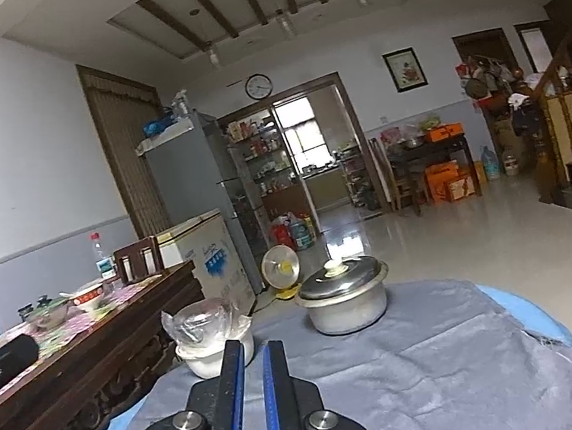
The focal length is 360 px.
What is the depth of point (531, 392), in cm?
33.7
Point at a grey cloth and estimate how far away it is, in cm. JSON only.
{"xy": [447, 364], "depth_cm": 48.8}
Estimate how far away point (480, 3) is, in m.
3.420
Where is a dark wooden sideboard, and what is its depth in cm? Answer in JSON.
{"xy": [64, 401], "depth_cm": 60.2}
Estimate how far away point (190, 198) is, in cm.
331.6
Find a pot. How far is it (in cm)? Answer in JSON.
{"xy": [343, 298], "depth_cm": 70.1}
